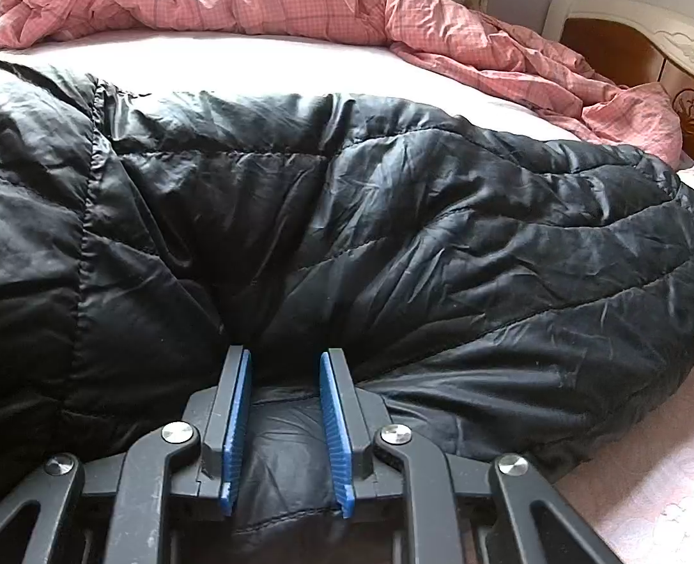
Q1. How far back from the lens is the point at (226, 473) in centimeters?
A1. 6.8 centimeters or so.

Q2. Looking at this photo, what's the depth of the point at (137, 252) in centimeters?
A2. Depth: 9.1 centimeters.

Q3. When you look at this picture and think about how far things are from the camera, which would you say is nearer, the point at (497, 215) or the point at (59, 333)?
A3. Should be the point at (59, 333).

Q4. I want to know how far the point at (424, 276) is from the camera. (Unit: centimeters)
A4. Roughly 13.1 centimeters from the viewpoint.

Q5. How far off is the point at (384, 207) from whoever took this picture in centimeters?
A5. That's 13.5 centimeters.

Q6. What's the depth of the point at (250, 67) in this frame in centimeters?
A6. The depth is 49.2 centimeters.

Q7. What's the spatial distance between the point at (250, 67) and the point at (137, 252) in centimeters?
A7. I'd say 50.8 centimeters.

